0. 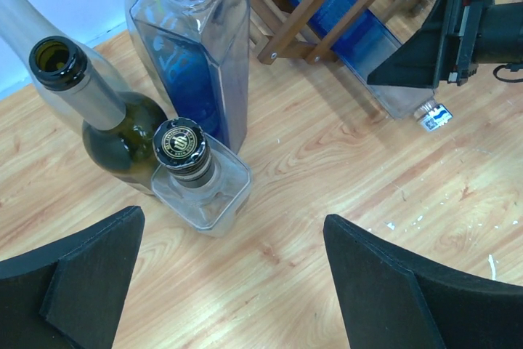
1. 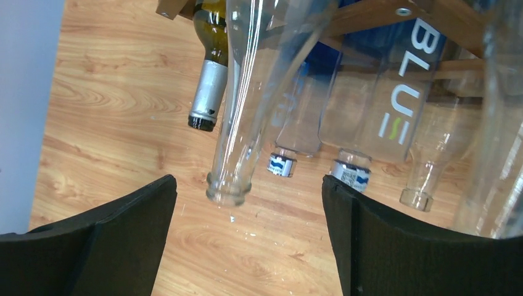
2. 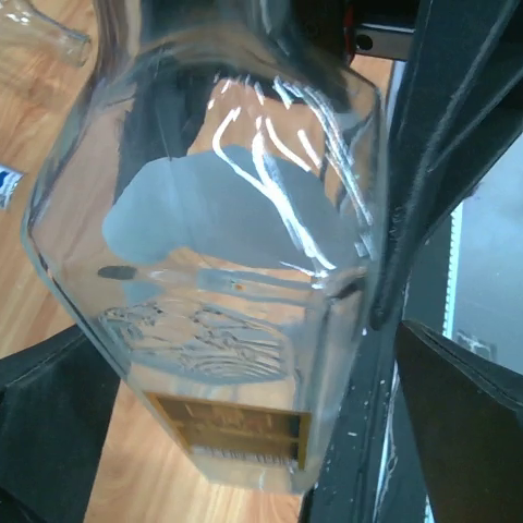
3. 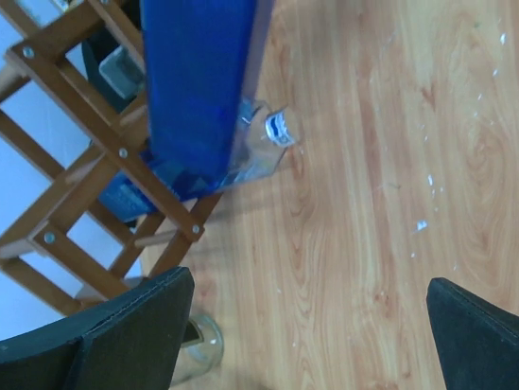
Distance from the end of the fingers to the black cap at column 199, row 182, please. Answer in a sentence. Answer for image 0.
Measured from the fingertips, the black cap at column 199, row 182 is 5.0 centimeters away.

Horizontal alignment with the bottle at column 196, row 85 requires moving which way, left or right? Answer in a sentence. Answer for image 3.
Relative to the end effector, the bottle at column 196, row 85 falls on the left.

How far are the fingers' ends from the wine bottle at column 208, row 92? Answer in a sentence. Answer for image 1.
The wine bottle at column 208, row 92 lies roughly 14.1 centimeters from the fingertips.

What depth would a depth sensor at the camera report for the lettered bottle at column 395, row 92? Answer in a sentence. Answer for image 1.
Seen from the camera, the lettered bottle at column 395, row 92 lies at a depth of 20.2 centimeters.

